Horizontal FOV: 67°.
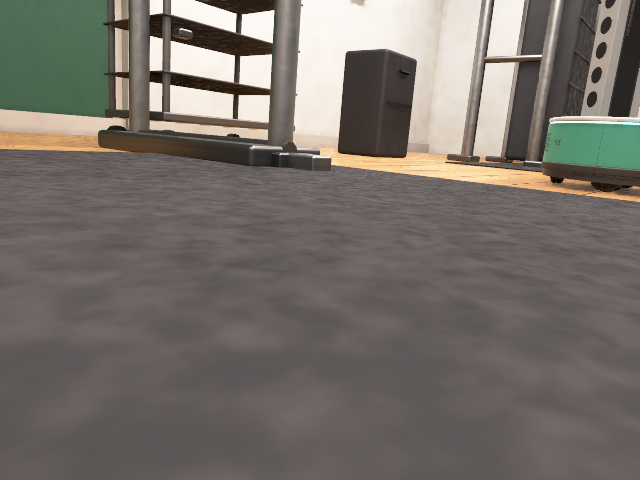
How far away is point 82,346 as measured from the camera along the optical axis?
23.5 centimetres

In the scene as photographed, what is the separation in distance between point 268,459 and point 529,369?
0.151 m

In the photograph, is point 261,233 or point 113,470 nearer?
point 113,470

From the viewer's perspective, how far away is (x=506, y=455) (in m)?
0.176

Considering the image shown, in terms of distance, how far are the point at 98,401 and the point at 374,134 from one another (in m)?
3.654

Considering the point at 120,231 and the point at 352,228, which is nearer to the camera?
the point at 120,231

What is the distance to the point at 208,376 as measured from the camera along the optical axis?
216 millimetres

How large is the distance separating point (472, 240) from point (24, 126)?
3554 mm

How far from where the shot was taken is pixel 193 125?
431.9cm

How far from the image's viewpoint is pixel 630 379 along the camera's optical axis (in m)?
0.245

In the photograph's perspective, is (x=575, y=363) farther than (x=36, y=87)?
No

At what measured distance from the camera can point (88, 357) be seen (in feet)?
0.737

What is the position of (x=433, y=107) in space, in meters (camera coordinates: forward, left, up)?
(7.800, -1.836, 2.143)

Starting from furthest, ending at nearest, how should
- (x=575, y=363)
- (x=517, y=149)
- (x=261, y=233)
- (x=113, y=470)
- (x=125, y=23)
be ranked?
(x=517, y=149), (x=125, y=23), (x=261, y=233), (x=575, y=363), (x=113, y=470)

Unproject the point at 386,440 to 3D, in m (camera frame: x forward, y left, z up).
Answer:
(0.179, -0.025, -0.075)

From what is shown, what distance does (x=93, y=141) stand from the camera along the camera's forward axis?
2.720m

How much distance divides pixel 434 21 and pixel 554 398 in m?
8.114

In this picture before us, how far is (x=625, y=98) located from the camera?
77.44 inches

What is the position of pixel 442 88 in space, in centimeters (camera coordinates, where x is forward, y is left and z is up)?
(766.8, -194.8, 241.0)

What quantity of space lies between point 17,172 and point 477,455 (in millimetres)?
989

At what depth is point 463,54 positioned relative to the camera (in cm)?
739.7

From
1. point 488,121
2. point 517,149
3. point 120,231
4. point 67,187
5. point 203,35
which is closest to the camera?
point 120,231

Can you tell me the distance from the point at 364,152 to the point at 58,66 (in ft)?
7.530
